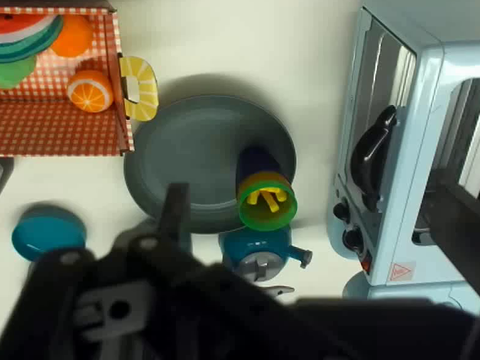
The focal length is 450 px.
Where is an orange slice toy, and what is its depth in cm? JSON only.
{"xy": [89, 92], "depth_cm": 55.8}
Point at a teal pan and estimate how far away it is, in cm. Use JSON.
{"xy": [48, 232], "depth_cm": 73.5}
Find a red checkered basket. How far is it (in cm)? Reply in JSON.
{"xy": [18, 130], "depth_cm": 56.4}
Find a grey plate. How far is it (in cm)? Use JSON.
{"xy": [189, 151], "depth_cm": 66.3}
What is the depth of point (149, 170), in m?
0.66
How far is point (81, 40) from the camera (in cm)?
52.5
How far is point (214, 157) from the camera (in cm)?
67.1
